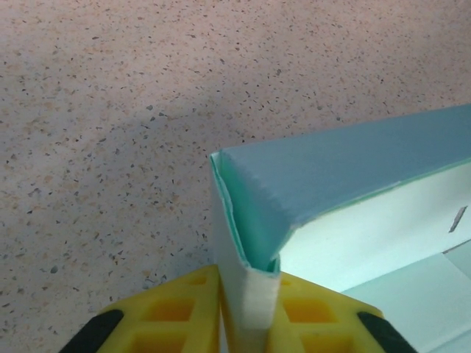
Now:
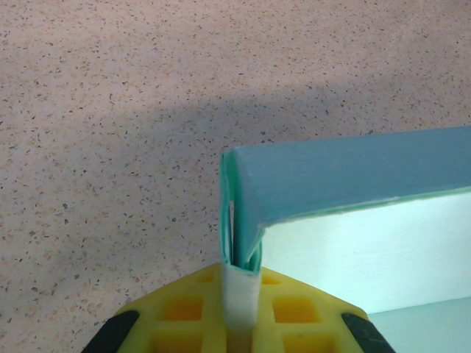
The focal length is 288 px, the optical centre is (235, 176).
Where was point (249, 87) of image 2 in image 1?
[112, 53]
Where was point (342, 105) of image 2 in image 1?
[238, 49]
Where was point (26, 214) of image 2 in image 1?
out of view
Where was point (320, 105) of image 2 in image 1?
[212, 55]
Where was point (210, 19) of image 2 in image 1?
out of view
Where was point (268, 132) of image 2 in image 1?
[156, 104]
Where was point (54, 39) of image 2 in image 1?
out of view
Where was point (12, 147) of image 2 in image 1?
out of view
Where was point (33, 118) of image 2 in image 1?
out of view
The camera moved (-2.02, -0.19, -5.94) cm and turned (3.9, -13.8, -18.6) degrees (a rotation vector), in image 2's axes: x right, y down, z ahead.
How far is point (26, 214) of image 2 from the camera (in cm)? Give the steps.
In image 1: out of view, so can't triangulate
Depth by eye ≈ 20.3 cm
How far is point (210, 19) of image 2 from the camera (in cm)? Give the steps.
In image 1: out of view, so can't triangulate
Depth by eye ≈ 30.9 cm
